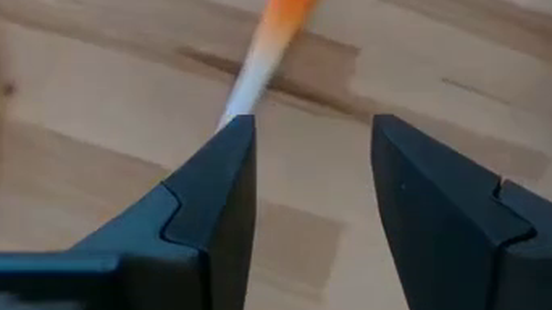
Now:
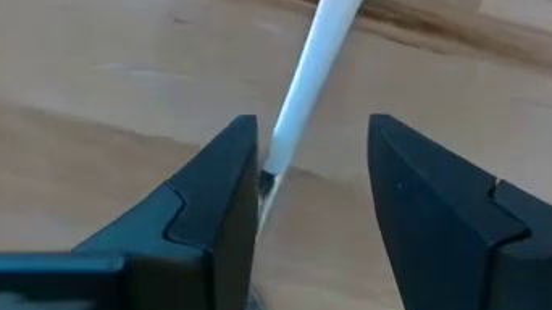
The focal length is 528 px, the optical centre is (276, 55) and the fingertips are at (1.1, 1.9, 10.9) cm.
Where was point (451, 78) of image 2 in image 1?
[329, 132]
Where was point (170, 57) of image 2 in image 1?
[149, 106]
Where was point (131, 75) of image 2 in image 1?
[125, 116]
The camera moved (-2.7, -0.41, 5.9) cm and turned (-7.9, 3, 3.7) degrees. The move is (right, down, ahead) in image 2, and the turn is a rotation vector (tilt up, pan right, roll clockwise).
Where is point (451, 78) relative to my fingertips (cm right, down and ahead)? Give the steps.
In image 1: (329, 132)
Lens distortion: small
With the camera's turn undone = (329, 132) rotated by (7.9, -3, -3.7) degrees = (303, 56)
Parallax in x = 303 - 451 = -148 px
Pixels from centre = 303 - 276 = 27 px
Depth = (focal length · move right - pixels from centre · move ahead) / parallax = (528 · (-2.7) - 27 · 5.9) / (-148) = (-1425.6 - 159.3) / (-148) = -1584.9 / (-148) = 10.7 cm
Right of the camera = (x - centre x) · depth / focal length = (451 - 276) · 10.7 / 528 = 3.5 cm
Down from the camera = (y - centre y) · depth / focal length = (78 - 55) · 10.7 / 528 = 0.5 cm
Offset = (right, down, depth) - fingertips = (3.5, 0.5, 10.7) - (1.1, 1.9, 10.9) = (2.4, -1.4, -0.2) cm
Would the fingertips close on that exact spot? maybe
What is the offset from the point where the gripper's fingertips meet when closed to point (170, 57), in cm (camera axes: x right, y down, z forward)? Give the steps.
In image 1: (149, 106)
Lens distortion: small
With the camera's turn undone = (149, 106) rotated by (7.9, -3, -3.7) degrees = (121, 42)
Parallax in x = 121 - 170 = -49 px
Pixels from centre = 121 - 276 = -155 px
Depth = (focal length · move right - pixels from centre · move ahead) / parallax = (528 · (-2.7) - (-155) · 5.9) / (-49) = (-1425.6 - (-914.5)) / (-49) = -511.1 / (-49) = 10.4 cm
Right of the camera = (x - centre x) · depth / focal length = (170 - 276) · 10.4 / 528 = -2.1 cm
Down from the camera = (y - centre y) · depth / focal length = (57 - 55) · 10.4 / 528 = 0.0 cm
Offset = (right, down, depth) - fingertips = (-2.1, 0.0, 10.4) - (1.1, 1.9, 10.9) = (-3.2, -1.9, -0.5) cm
Would the fingertips close on that exact spot? no
